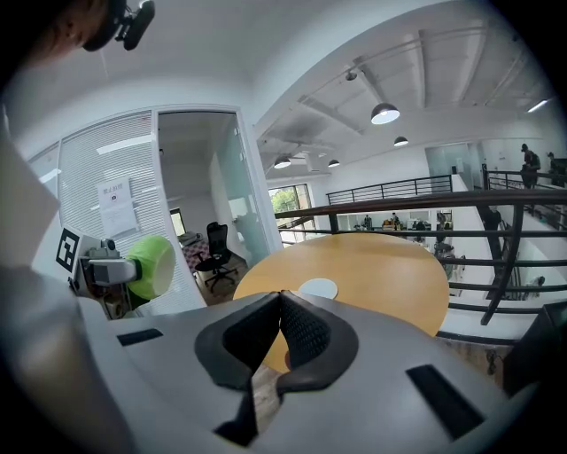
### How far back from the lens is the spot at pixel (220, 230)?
It's 7.9 ft away.

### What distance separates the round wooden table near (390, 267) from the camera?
Looks like 1.5 ft.

